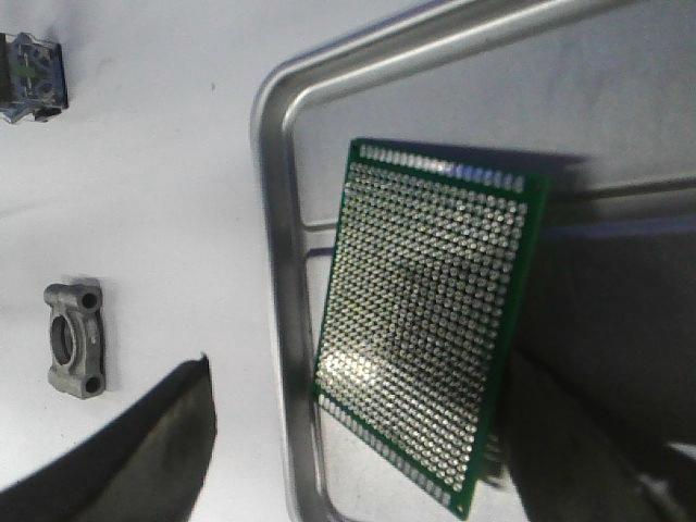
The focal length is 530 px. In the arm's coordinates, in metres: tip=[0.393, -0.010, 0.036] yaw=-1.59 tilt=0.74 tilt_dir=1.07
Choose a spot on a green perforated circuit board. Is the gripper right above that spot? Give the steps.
Green perforated circuit board: at (436, 236)
Spot straight below the gripper: (413, 372)
Gap right in the picture: about 0.006 m
Gap up in the picture: about 0.034 m
Picture right, in the arm's axes = (cos(yaw), sin(yaw)) = (cos(-1.59), sin(-1.59)) = (-0.019, -1.000)
Picture up, in the arm's axes = (-sin(yaw), cos(yaw)) = (1.000, -0.019)
Move = gap right * picture right + gap up * picture up = 0.006 * (-0.019, -1.000) + 0.034 * (1.000, -0.019) = (0.034, -0.007) m
New position = tip + move = (0.393, -0.010) + (0.034, -0.007) = (0.427, -0.017) m
Length of the move = sqrt(0.034^2 + (-0.007)^2) = 0.035 m
Lined up (within 0.02 m)? 0.035 >= 0.02, so no
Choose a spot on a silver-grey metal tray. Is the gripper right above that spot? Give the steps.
Silver-grey metal tray: at (581, 82)
Spot straight below the gripper: (413, 372)
Gap right in the picture: about 0.038 m
Gap up in the picture: about 0.066 m
Picture right, in the arm's axes = (cos(yaw), sin(yaw)) = (cos(-1.59), sin(-1.59)) = (-0.019, -1.000)
Picture up, in the arm's axes = (-sin(yaw), cos(yaw)) = (1.000, -0.019)
Move = gap right * picture right + gap up * picture up = 0.038 * (-0.019, -1.000) + 0.066 * (1.000, -0.019) = (0.065, -0.039) m
New position = tip + move = (0.393, -0.010) + (0.065, -0.039) = (0.458, -0.049) m
Length of the move = sqrt(0.065^2 + (-0.039)^2) = 0.076 m
Lined up (within 0.02 m)? 0.076 >= 0.02, so no
